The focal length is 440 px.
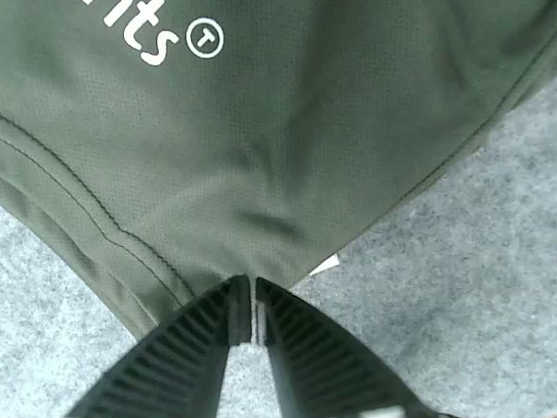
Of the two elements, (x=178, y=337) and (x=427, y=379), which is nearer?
(x=178, y=337)

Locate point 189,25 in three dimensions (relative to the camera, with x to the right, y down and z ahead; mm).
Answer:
(-29, -60, 146)

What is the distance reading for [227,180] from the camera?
164mm

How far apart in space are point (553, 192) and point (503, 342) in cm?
6.9

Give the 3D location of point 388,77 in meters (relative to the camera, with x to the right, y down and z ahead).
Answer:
(0.038, -0.045, 0.154)

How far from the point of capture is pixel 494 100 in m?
0.158

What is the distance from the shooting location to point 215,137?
160 millimetres

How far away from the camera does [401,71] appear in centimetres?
15.3

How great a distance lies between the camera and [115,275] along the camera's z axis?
0.576 ft

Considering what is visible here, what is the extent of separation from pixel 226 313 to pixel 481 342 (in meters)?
0.134

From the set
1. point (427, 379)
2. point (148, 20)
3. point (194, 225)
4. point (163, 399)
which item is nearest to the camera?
point (163, 399)

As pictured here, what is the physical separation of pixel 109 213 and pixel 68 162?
0.92 inches

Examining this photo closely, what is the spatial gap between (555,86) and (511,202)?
0.044 meters

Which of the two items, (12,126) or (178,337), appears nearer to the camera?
(178,337)

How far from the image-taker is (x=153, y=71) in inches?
5.99

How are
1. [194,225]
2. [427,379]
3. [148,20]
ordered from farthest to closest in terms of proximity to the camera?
[427,379]
[194,225]
[148,20]

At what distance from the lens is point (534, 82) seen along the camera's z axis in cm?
15.6

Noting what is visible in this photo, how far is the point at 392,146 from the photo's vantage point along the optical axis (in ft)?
0.535

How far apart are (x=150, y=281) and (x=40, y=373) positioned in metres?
0.077

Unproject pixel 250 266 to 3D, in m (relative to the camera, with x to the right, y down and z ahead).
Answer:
(-0.011, 0.023, 0.174)

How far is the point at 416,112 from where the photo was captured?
159mm

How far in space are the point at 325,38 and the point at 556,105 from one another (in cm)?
8.6

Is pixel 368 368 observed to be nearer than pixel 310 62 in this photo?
Yes
